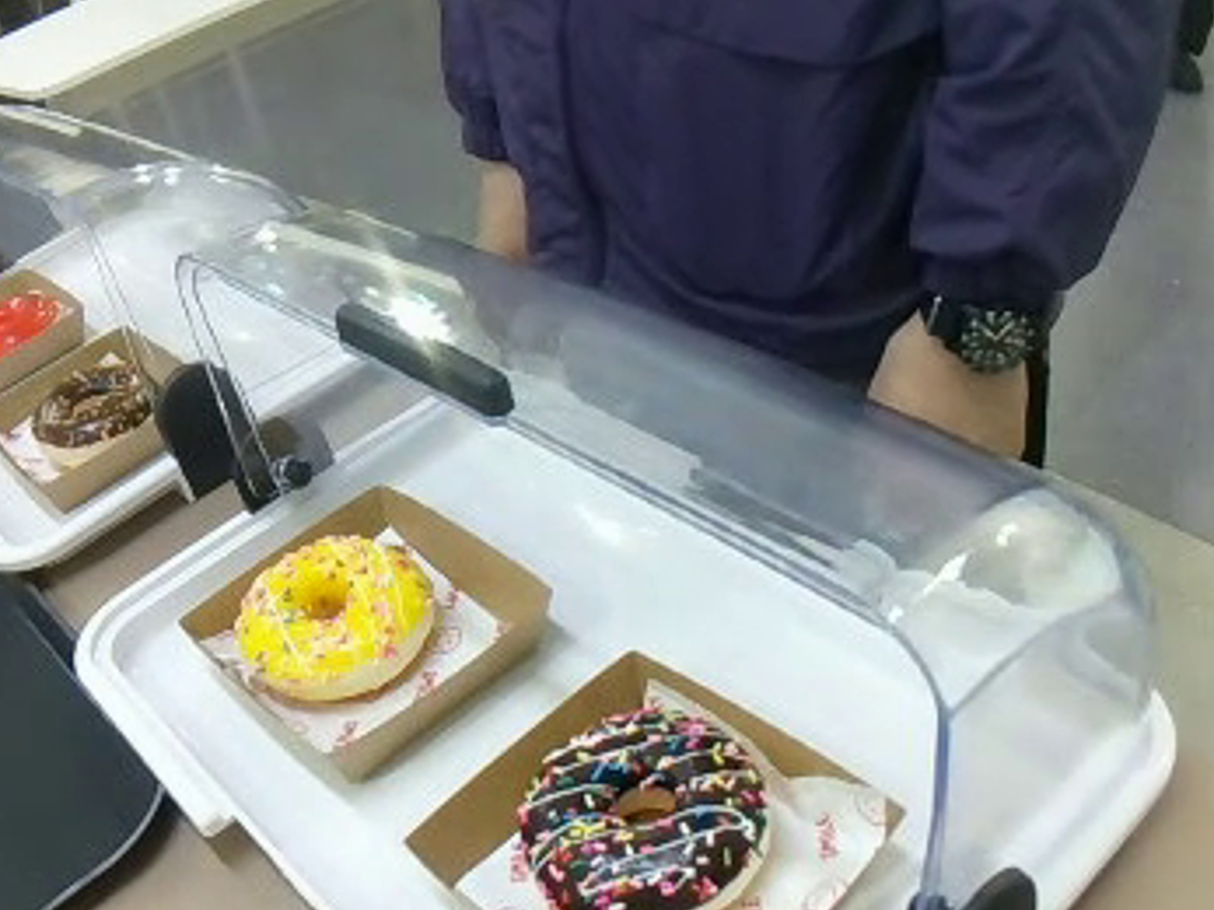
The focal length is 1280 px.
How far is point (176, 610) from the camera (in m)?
0.637
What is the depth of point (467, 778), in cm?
52.9
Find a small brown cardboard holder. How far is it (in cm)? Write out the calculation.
Position in the image: (481, 572)
Endpoints: (259, 712), (475, 539)
Span in pixels = √((475 − 259)² + (712 − 539)²) = 277 px
Actual span ≈ 12.9 cm
Depth = focal length × actual span / span in pixels = 1280 × 12.9 / 277 = 59.6 cm
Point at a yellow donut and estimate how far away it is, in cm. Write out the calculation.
Position in the image: (334, 624)
Endpoints: (250, 663), (425, 575)
Span in pixels = √((425 − 250)² + (663 − 575)²) = 196 px
Actual span ≈ 8.8 cm
Depth = focal length × actual span / span in pixels = 1280 × 8.8 / 196 = 57.5 cm
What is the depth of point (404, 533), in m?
0.629
